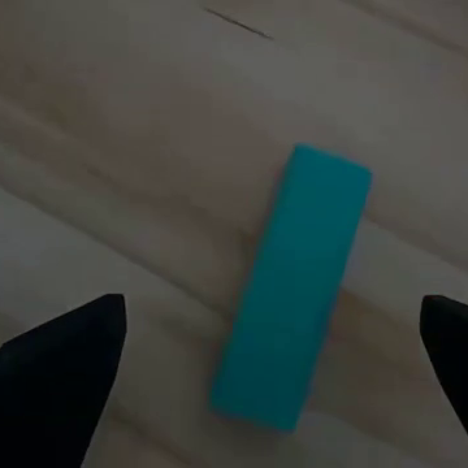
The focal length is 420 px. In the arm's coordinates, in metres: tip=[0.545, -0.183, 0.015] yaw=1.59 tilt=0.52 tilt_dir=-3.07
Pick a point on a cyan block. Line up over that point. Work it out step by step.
Cyan block: pixel (293, 284)
Spot straight below the gripper: (275, 308)
Error right in the picture: about 0.005 m
Error up in the picture: about 0.006 m
Picture right, in the arm's axes = (cos(yaw), sin(yaw)) = (cos(1.59), sin(1.59)) = (-0.019, 1.000)
Picture up, in the arm's axes = (-sin(yaw), cos(yaw)) = (-1.000, -0.019)
Move = error right * picture right + error up * picture up = 0.005 * (-0.019, 1.000) + 0.006 * (-1.000, -0.019) = (-0.006, 0.005) m
New position = tip + move = (0.545, -0.183) + (-0.006, 0.005) = (0.539, -0.178) m
Length of the move = sqrt((-0.006)^2 + 0.005^2) = 0.008 m
Lined up already (within 0.02 m)? 0.008 < 0.02, so yes
